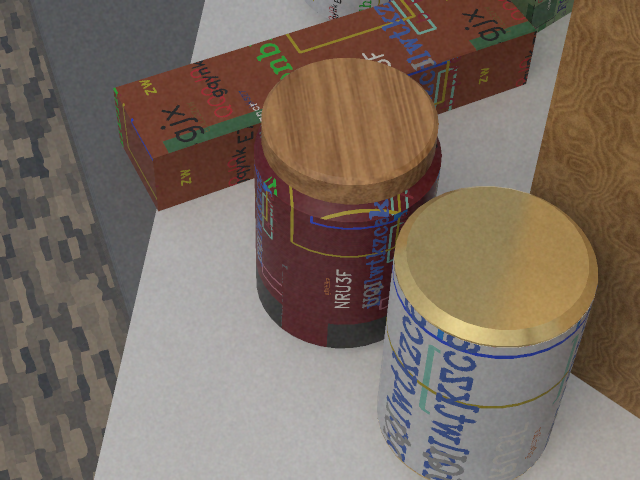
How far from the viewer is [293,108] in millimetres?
510

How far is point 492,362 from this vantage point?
1.495 ft

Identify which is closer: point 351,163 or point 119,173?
point 351,163

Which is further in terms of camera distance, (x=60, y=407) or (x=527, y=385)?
(x=60, y=407)

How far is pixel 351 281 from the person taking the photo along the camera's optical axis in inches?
20.85

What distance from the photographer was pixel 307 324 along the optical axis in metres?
0.558

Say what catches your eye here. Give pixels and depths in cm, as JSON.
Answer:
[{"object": "can", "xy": [481, 332], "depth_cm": 44.8}]

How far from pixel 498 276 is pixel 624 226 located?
0.060m

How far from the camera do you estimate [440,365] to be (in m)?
0.468

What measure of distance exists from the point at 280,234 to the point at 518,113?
0.198 meters

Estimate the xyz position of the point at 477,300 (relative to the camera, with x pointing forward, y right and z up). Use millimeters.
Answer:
(455, 55, -21)

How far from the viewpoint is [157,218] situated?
0.618 m

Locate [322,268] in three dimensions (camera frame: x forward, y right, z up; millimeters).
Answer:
(525, 1, -12)

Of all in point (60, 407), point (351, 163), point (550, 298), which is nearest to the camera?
point (550, 298)

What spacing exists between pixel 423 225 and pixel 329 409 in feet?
0.377

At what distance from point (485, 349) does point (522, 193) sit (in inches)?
2.72

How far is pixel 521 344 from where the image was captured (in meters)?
0.448

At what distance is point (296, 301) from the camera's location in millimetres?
549
